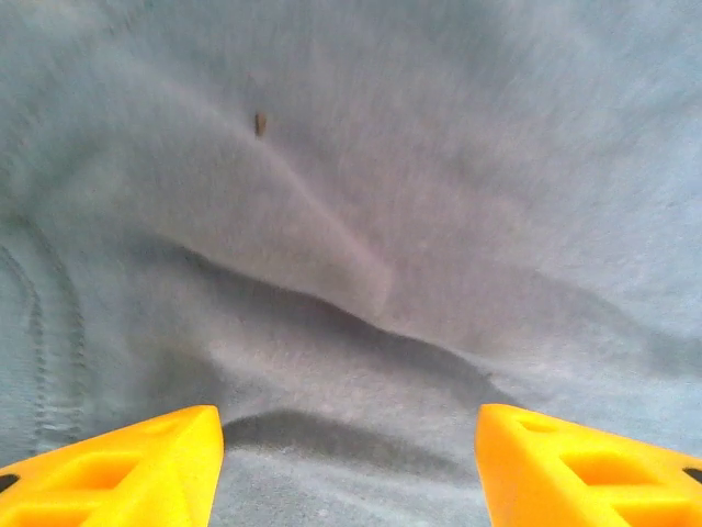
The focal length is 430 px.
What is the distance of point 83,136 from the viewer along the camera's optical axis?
8.6 cm

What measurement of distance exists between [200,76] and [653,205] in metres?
0.127

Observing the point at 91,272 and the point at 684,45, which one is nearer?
the point at 91,272

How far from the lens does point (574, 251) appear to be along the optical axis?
0.121 metres

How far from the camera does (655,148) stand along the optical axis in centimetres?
11.9

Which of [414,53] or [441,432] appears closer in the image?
[414,53]

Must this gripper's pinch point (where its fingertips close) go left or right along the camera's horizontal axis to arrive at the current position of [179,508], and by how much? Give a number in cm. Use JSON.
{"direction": "left", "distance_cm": 2.9}

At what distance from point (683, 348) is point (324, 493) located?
12.5 centimetres

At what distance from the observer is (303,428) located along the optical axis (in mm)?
113

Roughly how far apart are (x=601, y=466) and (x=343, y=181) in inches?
2.93

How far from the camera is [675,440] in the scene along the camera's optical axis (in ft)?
0.493

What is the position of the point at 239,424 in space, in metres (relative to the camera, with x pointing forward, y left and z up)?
(0.108, 0.027, -0.040)

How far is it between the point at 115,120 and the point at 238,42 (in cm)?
3.0

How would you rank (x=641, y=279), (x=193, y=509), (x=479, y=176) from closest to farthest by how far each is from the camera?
(x=193, y=509) → (x=479, y=176) → (x=641, y=279)

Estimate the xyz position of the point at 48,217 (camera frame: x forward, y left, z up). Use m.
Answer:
(0.087, 0.061, 0.010)

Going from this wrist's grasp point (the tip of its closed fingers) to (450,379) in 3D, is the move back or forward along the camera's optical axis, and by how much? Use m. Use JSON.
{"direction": "forward", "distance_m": 0.028}

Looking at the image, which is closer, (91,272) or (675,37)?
(91,272)

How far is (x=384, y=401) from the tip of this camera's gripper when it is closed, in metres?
0.026

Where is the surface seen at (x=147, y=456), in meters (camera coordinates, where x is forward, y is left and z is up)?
(0.069, 0.032, -0.031)

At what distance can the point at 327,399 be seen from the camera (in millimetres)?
113

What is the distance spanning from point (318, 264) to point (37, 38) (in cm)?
7.0

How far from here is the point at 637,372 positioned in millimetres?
138

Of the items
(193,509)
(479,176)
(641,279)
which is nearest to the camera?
(193,509)

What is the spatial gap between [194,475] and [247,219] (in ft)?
0.173

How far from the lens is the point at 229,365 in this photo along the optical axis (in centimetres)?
10.4

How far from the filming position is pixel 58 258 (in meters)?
0.089

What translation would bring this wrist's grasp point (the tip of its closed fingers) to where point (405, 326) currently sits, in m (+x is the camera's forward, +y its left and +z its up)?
(0.020, -0.015, 0.019)
